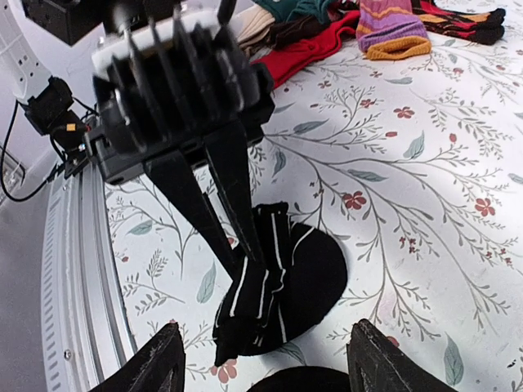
- wrist cam up-down from the gripper axis to the striped sock at <391, 33>: up by 140 millimeters
- the striped sock at <391, 33> ahead of fingertips along the approach axis: 230 millimeters
- remaining fingertip advance to the red sock at <283, 63>: 266 millimeters
- the floral cloth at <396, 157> ahead of fingertips along the approach axis: 112 millimeters
- the floral cloth L-R distance from jaws: right by 94 millimeters
- lateral move to align with the striped sock at <391, 33>: right by 137 millimeters
